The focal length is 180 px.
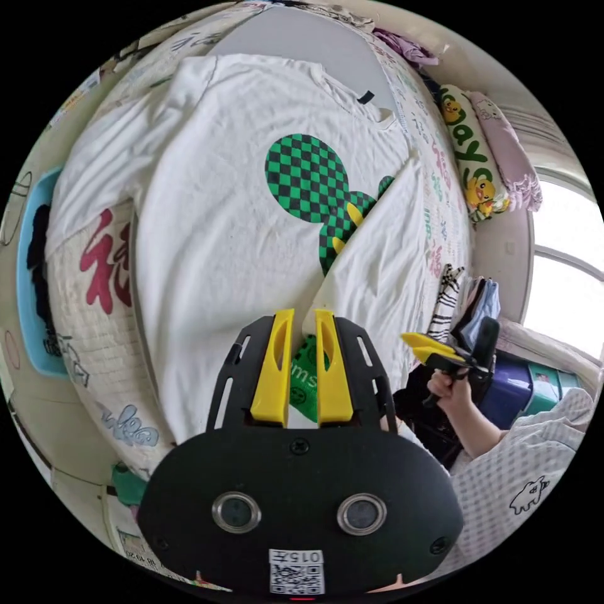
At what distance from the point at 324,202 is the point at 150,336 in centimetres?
25.2

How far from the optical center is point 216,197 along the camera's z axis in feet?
0.458

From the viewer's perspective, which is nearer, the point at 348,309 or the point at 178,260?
the point at 178,260

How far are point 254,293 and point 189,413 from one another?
0.167 m

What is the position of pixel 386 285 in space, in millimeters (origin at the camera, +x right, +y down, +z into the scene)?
(153, -44, 309)

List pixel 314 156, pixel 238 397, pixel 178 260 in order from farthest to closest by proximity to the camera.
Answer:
pixel 314 156 > pixel 178 260 > pixel 238 397

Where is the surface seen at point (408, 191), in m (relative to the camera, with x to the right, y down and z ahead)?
(0.226, -0.256, 0.297)

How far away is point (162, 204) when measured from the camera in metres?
0.112

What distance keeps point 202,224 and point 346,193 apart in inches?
7.68

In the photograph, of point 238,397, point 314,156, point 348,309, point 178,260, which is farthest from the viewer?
point 348,309

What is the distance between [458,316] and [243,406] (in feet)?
3.698

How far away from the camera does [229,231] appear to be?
15.6cm

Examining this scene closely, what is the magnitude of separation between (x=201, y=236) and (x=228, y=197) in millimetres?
47

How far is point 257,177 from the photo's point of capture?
0.154 m

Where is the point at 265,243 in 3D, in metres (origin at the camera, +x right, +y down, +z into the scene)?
(-0.042, -0.069, 0.178)

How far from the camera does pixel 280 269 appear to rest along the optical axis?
19.5 cm

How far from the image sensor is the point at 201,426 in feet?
0.567

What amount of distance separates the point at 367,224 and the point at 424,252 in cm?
27.7

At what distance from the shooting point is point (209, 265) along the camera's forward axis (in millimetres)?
154

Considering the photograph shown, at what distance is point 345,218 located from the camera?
0.739 ft

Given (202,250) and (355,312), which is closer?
(202,250)

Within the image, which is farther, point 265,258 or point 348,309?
point 348,309

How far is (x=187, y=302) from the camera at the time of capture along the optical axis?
5.82 inches
